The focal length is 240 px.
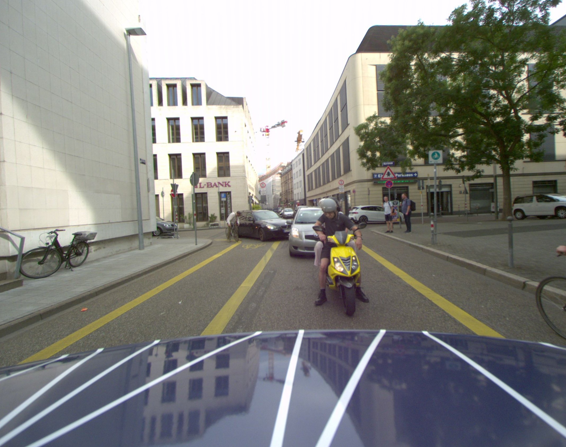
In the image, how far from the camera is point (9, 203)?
18.9 ft

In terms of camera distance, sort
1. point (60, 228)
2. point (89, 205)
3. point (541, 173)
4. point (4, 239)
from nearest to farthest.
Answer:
point (4, 239) < point (60, 228) < point (89, 205) < point (541, 173)

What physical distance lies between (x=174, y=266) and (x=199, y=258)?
1067 mm

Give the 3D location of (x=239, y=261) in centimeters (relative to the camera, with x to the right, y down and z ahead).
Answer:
(-133, 121, 789)

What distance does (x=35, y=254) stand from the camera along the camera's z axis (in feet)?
20.5

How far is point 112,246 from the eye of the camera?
29.7 feet

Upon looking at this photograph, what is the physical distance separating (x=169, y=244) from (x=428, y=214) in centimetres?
2504

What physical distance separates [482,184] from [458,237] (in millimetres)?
23028

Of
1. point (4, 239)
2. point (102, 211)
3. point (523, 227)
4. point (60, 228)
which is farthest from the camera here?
point (523, 227)

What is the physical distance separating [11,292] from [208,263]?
161 inches

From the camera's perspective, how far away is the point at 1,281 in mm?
5484

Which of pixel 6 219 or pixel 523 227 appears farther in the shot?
pixel 523 227

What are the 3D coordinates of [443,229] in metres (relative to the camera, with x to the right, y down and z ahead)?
(8.30, 0.28, 11.74)

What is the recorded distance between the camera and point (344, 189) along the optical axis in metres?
26.1

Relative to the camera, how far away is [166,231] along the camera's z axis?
17.9m

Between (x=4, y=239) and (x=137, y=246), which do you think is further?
(x=137, y=246)

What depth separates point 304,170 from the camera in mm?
65177

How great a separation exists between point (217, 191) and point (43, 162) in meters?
18.8

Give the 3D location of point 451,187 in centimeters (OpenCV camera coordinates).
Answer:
(1880, -398, 2495)

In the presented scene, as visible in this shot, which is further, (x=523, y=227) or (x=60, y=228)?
(x=523, y=227)

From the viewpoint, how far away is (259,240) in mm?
11670

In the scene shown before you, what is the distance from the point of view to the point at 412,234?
424 inches

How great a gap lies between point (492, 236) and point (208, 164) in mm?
23457
